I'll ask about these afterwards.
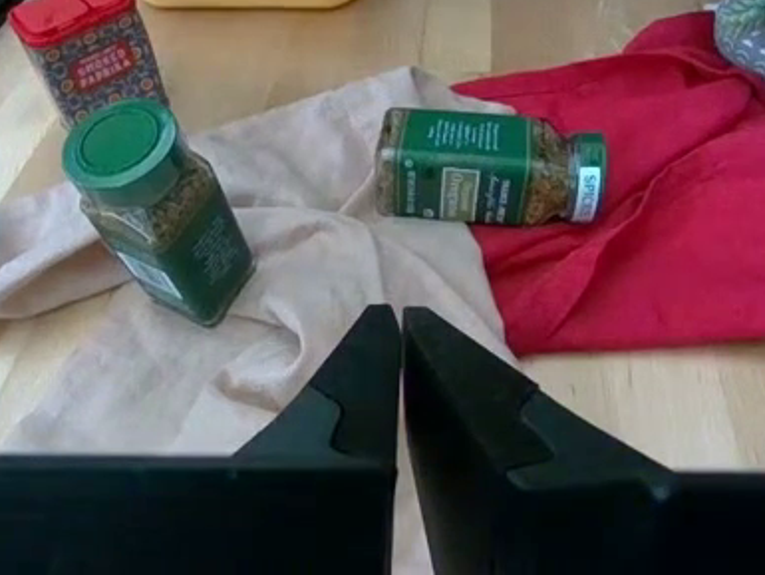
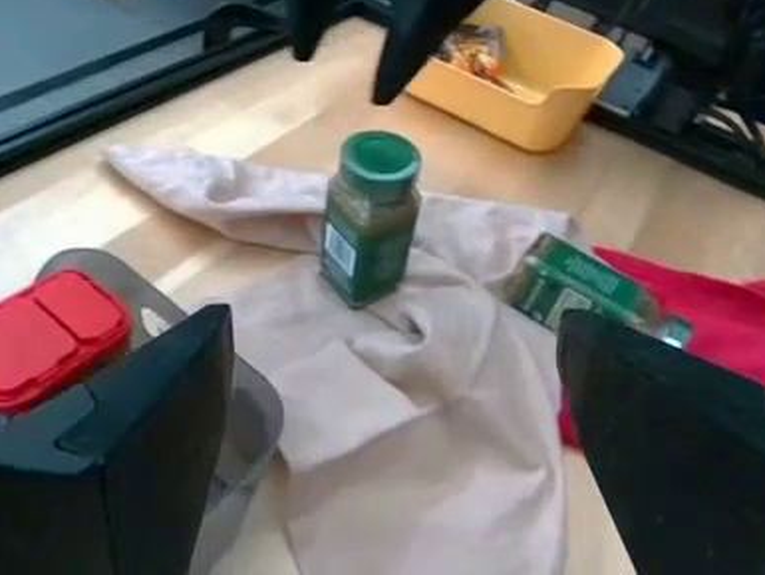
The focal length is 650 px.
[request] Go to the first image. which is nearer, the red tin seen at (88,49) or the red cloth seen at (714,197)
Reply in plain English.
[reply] The closer one is the red cloth.
